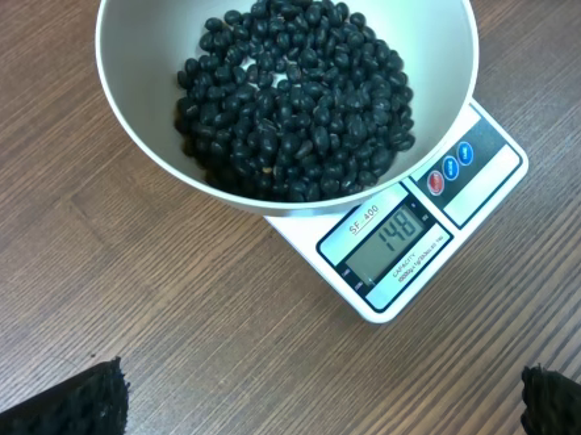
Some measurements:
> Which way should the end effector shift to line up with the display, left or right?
Right
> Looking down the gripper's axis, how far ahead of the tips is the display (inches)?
6.4 inches
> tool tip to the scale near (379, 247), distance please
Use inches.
6.5 inches
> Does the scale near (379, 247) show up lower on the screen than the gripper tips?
No
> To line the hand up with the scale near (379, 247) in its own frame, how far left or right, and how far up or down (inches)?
Right: 1.0 inches / down: 1.8 inches
